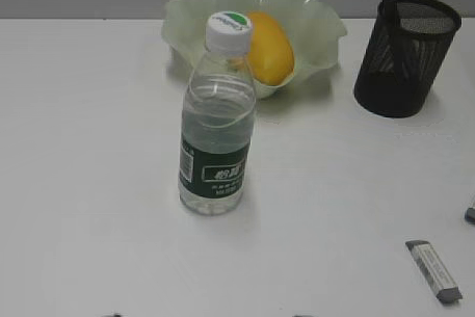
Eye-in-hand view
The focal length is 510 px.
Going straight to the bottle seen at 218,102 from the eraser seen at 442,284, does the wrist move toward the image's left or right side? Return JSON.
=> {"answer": "left"}
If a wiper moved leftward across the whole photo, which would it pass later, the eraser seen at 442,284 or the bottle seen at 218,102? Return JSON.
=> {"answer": "the bottle"}
